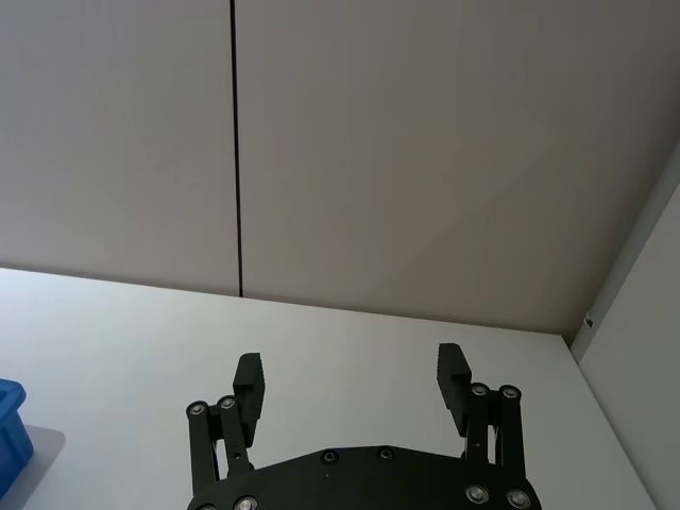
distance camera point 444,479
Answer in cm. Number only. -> 11
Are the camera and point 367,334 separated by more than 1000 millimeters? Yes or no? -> No.
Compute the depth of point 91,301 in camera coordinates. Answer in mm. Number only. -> 512
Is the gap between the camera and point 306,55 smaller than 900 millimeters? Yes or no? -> Yes.
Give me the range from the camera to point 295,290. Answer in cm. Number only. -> 55
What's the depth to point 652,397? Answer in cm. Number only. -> 39
